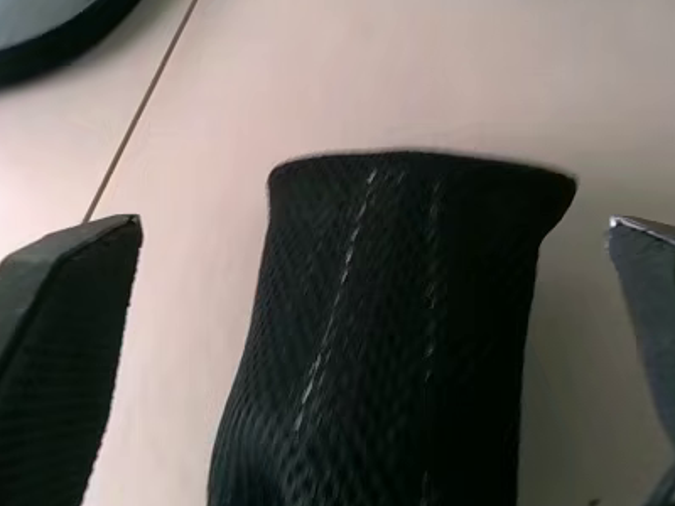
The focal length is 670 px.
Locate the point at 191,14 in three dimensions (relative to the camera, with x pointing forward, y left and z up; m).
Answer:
(0.274, 0.062, 0.102)

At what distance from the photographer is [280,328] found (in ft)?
0.511

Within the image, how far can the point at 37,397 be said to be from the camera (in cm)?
6.6

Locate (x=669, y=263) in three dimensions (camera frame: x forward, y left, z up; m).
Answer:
(0.083, -0.041, -0.001)

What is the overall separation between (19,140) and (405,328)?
18.9 cm

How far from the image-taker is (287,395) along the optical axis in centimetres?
14.1

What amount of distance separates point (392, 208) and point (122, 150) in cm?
13.3

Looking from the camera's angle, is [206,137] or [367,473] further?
[206,137]

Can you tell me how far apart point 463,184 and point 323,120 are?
0.302 ft

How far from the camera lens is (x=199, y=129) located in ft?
0.799

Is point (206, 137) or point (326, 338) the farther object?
point (206, 137)

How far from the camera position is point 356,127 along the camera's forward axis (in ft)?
0.759

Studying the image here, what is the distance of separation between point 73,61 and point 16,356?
0.243 m

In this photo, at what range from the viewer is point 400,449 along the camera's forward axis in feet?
0.416

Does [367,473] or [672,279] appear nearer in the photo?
[672,279]

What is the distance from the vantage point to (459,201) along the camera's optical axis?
0.154 metres

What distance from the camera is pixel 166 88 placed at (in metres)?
0.256
